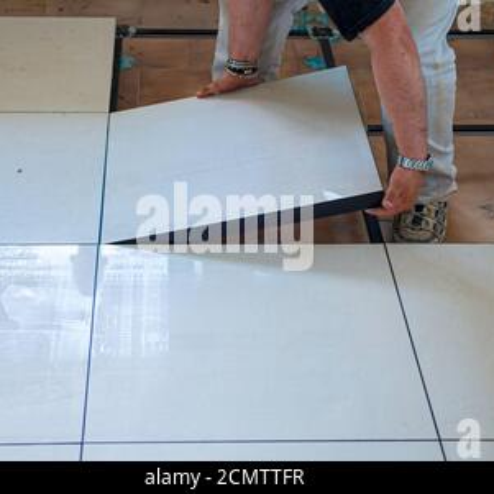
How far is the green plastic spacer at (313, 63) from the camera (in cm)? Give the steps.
Opposite edges: (303, 62), (325, 62)
Actual span ≈ 6.0 cm
Apparent span = 325 - 303 = 22 px
Focal length ≈ 970 px
Distance = focal length × actual span / apparent span = 970 × 6.0 / 22 = 264.5 cm
